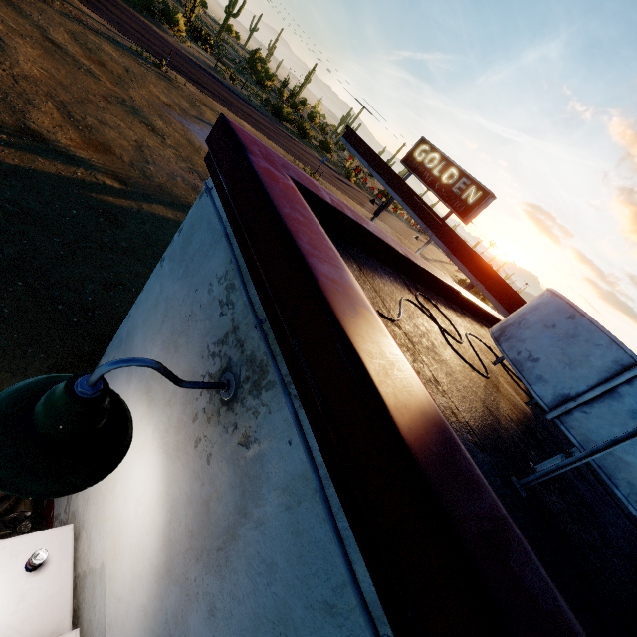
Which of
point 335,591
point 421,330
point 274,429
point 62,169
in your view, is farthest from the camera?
point 62,169

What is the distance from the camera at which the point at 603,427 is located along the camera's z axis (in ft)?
4.26

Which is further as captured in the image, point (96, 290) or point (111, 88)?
point (111, 88)

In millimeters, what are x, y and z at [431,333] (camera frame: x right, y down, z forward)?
(793, 108, 2236)

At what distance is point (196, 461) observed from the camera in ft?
4.72

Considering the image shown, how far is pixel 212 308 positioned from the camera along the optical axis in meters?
1.58

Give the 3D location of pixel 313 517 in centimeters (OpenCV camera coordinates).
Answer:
(-2, 60, 96)

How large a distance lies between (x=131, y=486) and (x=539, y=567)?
6.48ft

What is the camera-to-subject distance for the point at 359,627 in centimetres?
81

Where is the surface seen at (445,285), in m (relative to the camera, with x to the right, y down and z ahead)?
(1.40, -0.37, 3.51)

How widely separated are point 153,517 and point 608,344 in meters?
2.26

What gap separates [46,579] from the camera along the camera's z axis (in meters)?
2.09

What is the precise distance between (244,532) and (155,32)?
1281 inches

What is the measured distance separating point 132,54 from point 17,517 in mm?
21135

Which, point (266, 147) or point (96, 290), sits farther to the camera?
point (96, 290)

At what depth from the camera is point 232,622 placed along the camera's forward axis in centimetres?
111

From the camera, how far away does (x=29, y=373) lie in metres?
4.23

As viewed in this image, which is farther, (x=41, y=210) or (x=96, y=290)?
(x=41, y=210)

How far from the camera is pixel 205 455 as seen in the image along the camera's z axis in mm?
1400

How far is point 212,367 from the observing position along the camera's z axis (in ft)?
4.88

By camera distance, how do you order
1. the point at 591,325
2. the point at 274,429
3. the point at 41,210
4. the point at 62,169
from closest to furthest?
the point at 274,429 → the point at 591,325 → the point at 41,210 → the point at 62,169

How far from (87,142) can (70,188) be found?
259cm

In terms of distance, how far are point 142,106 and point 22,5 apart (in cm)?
485
